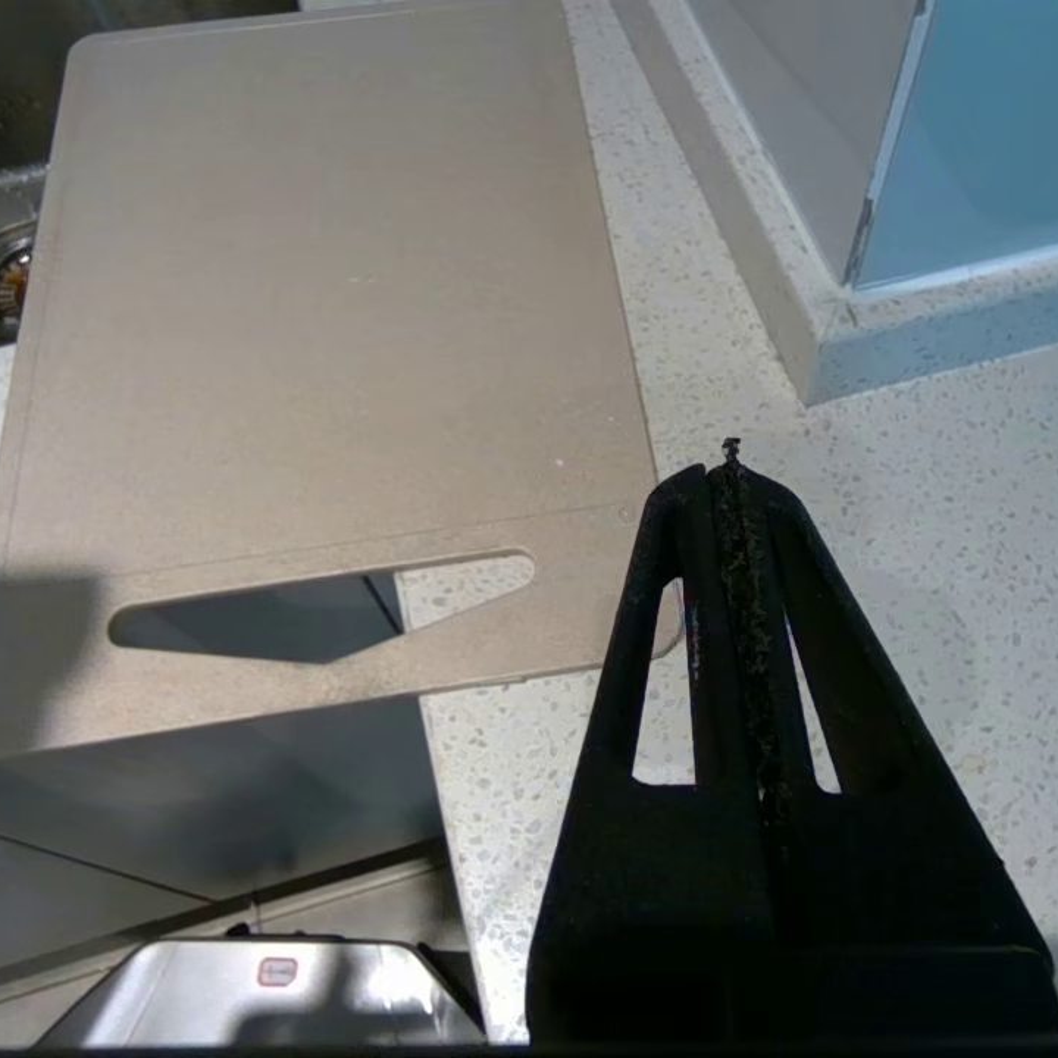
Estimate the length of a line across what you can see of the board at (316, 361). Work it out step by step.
True size: about 24.9 cm
Edges: (7, 402), (628, 321)
Apparent size = sqrt((628 - 7)^2 + (402 - 321)^2) = 626 px
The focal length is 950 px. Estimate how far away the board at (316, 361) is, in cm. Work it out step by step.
Depth = focal length * true size / apparent size = 950 * 24.9 / 626 = 37.8 cm
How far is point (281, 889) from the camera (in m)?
1.102
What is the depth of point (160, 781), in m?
0.612
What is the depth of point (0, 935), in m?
0.860
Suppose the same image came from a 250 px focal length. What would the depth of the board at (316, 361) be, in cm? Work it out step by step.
Depth = focal length * true size / apparent size = 250 * 24.9 / 626 = 9.9 cm
